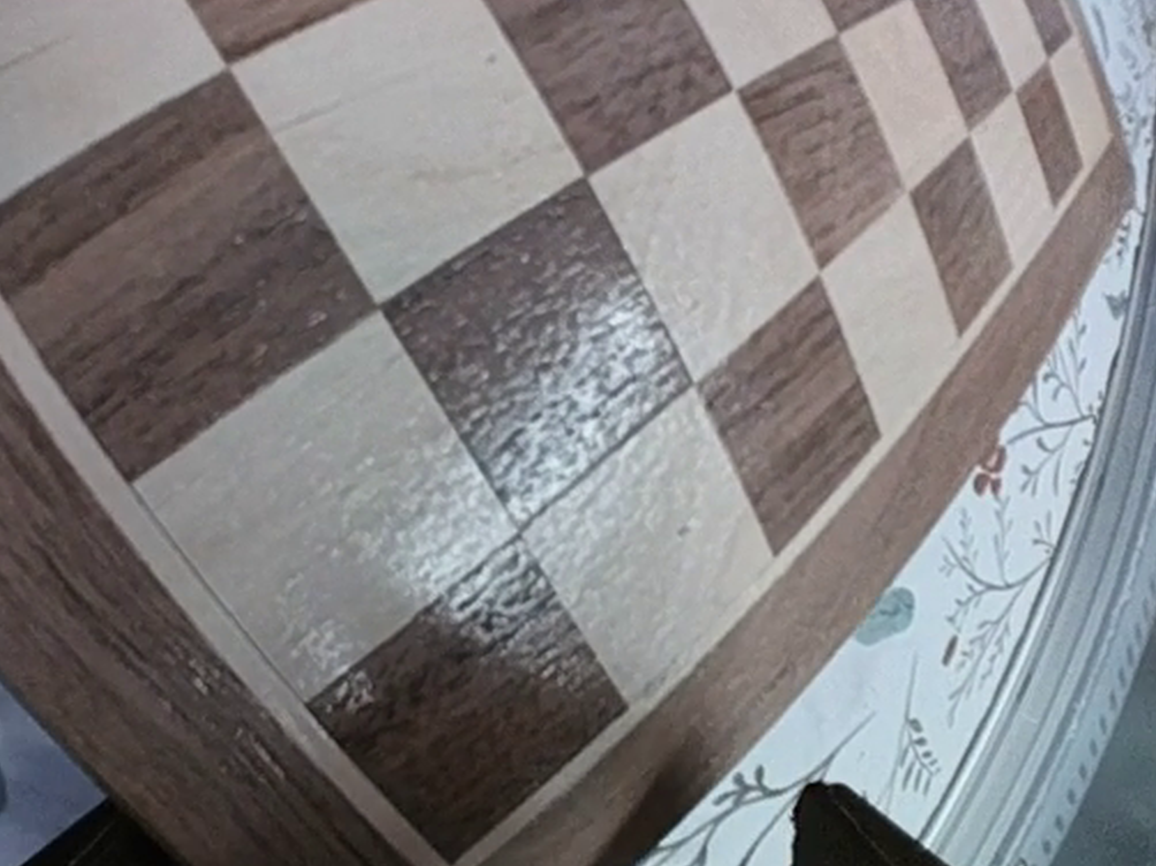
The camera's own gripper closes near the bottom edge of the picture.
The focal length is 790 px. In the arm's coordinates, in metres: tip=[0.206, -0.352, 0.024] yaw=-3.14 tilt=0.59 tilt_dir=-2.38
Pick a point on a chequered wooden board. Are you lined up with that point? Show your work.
Chequered wooden board: at (491, 263)
Where the gripper would land: (484, 835)
Gap right in the picture ≈ -0.001 m
Gap up in the picture ≈ 0.072 m
Picture right, in the arm's axes = (cos(yaw), sin(yaw)) = (cos(-3.14), sin(-3.14)) = (-1.000, -0.002)
Picture up, in the arm's axes = (-sin(yaw), cos(yaw)) = (0.002, -1.000)
Move = gap right · picture right + gap up · picture up = -0.001 · (-1.000, -0.002) + 0.072 · (0.002, -1.000) = (0.001, -0.072) m
Goal = tip + move = (0.206, -0.352) + (0.001, -0.072) = (0.207, -0.424) m
Length of the move = √(0.001² + (-0.072)²) = 0.072 m
Lined up (within 0.02 m)? 0.072 ≥ 0.02, so no
